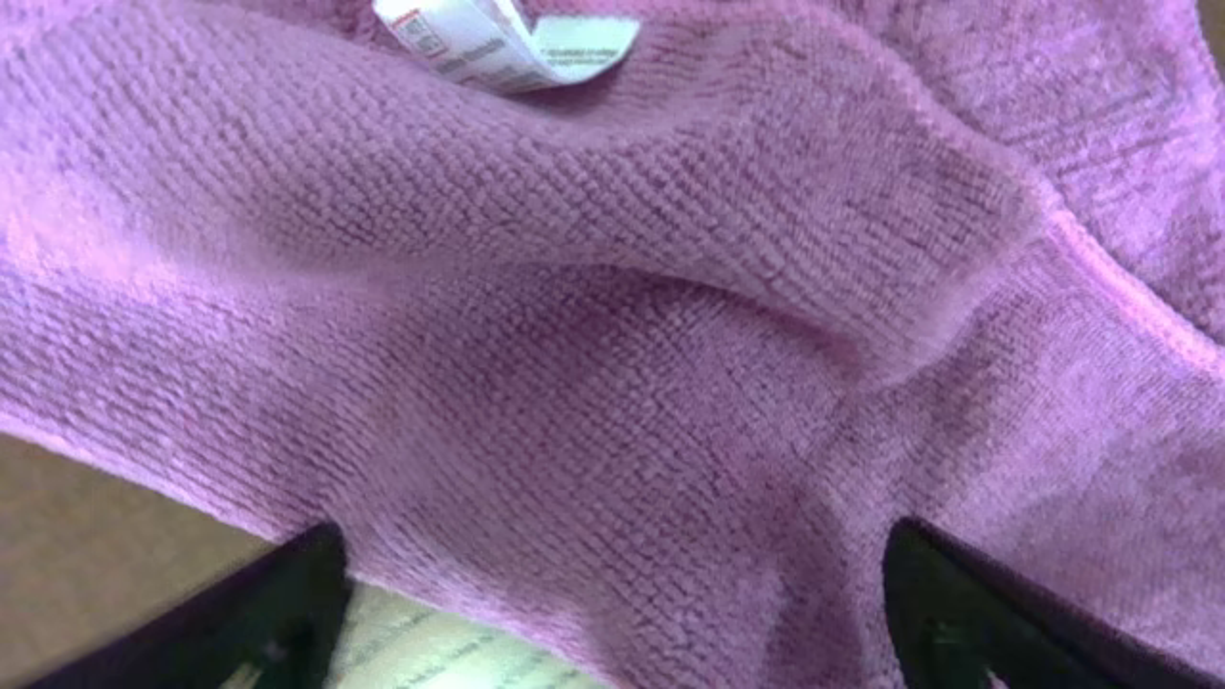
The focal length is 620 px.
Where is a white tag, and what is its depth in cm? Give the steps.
Location: (466, 35)
Edges: (406, 46), (628, 46)
Size in pixels = 628 − 406 = 222 px
Actual size ≈ 3.4 cm
Depth = focal length × actual size ÷ size in pixels = 620 × 3.4 ÷ 222 = 9.5 cm
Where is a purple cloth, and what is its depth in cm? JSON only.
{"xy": [626, 328], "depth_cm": 10.3}
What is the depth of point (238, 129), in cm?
8.0
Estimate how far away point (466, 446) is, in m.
0.105
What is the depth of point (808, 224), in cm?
8.3
